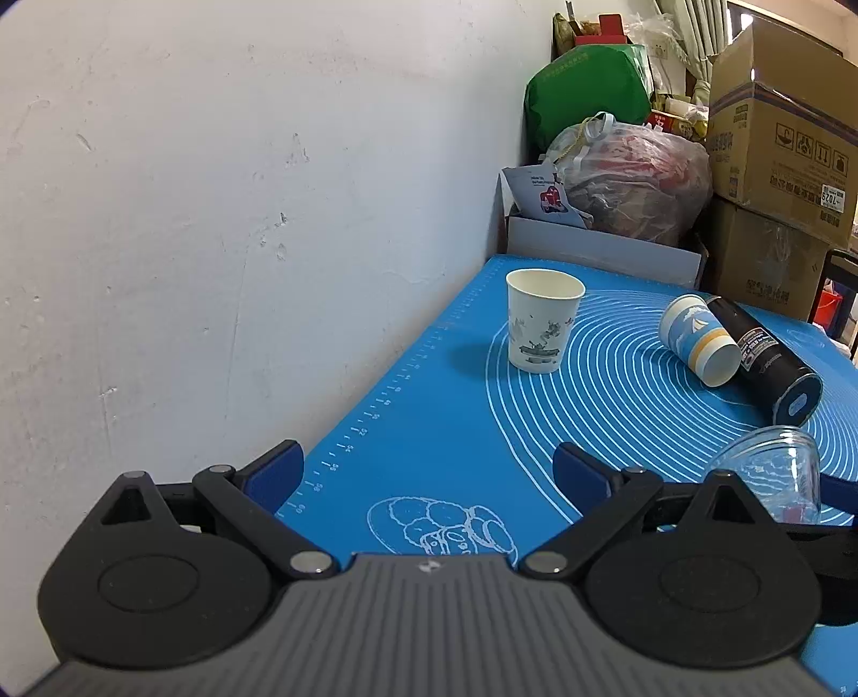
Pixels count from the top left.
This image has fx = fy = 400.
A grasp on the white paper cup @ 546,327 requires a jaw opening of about 6 cm.
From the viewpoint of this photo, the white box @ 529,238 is 71 cm away.
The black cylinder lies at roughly 28 cm from the camera.
